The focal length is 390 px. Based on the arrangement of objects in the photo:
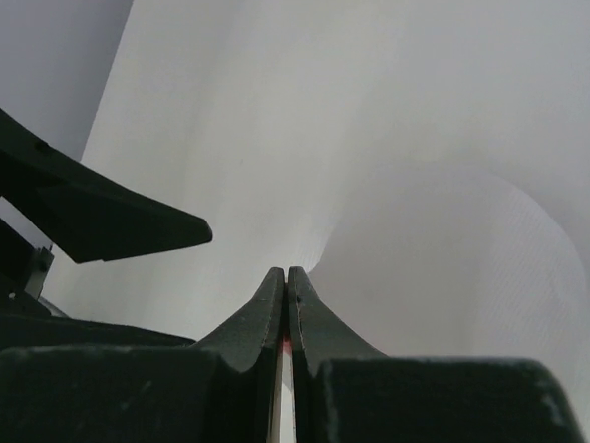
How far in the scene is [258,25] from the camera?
0.483 meters

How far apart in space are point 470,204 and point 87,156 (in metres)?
0.590

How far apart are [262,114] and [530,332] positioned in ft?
1.103

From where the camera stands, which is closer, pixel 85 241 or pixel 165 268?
pixel 85 241

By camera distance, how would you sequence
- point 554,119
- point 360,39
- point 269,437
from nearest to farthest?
1. point 269,437
2. point 554,119
3. point 360,39

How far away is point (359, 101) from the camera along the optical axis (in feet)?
1.257

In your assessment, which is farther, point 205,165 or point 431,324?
point 205,165

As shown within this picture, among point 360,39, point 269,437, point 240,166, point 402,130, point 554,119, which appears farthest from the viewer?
point 240,166

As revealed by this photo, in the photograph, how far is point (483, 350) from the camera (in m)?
0.284

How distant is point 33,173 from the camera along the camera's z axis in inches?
6.35

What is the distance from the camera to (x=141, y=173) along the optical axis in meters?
0.549

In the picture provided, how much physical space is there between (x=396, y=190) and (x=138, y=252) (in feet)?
0.745

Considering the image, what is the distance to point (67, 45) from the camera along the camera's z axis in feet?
2.177

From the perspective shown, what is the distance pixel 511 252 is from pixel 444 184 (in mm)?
75

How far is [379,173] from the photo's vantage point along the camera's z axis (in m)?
0.357

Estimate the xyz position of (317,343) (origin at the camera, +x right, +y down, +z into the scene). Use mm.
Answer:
(5, 25, 80)

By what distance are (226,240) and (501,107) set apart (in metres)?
0.297

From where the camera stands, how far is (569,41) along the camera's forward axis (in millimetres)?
295

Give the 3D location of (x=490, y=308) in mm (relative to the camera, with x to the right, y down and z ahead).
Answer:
(145, 65, 287)

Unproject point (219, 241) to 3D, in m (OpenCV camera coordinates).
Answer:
(-0.085, 0.023, 0.443)

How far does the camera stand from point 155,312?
1.558ft

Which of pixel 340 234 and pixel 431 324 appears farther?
pixel 340 234

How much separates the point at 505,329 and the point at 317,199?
0.196 m
